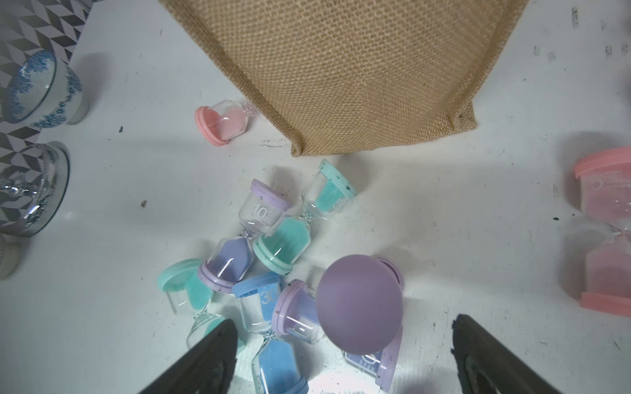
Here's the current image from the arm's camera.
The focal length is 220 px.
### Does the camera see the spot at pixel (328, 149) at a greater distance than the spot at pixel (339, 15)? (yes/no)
Yes.

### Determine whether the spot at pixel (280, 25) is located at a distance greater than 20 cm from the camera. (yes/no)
No.

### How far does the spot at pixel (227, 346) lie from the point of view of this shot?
About 8.7 cm.

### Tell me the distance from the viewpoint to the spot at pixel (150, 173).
About 29.5 cm.

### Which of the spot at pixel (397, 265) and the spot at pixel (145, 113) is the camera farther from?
The spot at pixel (145, 113).

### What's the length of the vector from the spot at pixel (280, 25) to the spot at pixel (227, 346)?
About 13.0 cm.

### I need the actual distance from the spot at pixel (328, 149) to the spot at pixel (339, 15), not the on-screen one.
About 11.7 cm.

